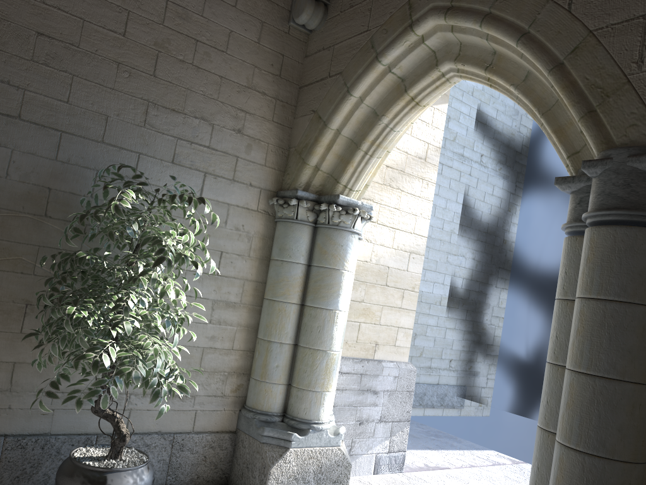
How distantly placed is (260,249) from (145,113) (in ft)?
3.17

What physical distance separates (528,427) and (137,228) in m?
7.66

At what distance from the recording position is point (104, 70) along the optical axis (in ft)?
8.87

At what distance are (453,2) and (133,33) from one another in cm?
155

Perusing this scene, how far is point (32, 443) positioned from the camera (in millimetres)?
2589

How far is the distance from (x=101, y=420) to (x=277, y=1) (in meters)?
2.51

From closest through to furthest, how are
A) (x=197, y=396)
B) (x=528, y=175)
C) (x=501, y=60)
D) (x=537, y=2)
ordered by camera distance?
(x=537, y=2) < (x=501, y=60) < (x=197, y=396) < (x=528, y=175)

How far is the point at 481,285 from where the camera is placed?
4.37 m

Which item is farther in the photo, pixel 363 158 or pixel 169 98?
pixel 363 158

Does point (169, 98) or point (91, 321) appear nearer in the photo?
point (91, 321)

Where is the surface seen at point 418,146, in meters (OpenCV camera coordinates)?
(0.69, -0.88, 4.02)

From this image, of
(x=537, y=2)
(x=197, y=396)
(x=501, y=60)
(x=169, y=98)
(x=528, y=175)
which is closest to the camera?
(x=537, y=2)

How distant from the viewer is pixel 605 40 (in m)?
1.87

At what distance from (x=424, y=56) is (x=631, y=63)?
1.15 m

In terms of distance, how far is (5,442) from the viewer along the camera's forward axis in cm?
252

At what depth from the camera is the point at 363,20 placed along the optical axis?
297 centimetres

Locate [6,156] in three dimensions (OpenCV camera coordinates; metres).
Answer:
(-1.40, -0.50, 2.48)

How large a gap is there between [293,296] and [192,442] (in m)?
0.97

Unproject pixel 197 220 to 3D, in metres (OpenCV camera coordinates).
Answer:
(-0.61, -0.23, 2.73)

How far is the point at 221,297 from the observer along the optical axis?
3150mm

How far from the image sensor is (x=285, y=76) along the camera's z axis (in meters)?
3.32

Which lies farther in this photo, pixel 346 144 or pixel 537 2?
pixel 346 144

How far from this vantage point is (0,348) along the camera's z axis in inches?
98.6
